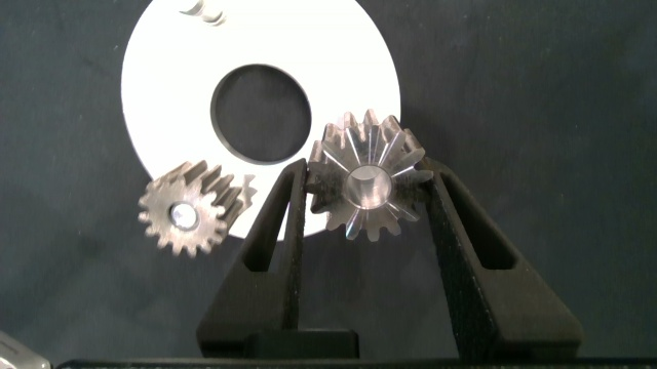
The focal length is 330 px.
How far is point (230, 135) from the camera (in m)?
0.174
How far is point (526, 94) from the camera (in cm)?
16.3
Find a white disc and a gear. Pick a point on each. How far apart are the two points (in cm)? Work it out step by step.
White disc: at (315, 39), depth ≈ 15.2 cm
Gear: at (365, 179), depth ≈ 10.9 cm
Difference in the image plane ≈ 6.8 cm
Depth difference = 15.2 - 10.9 = 4.3 cm
Distance = √(difference in the image plane² + depth difference²) = √(6.8² + 4.3²) = 8.0 cm
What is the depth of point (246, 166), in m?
0.172
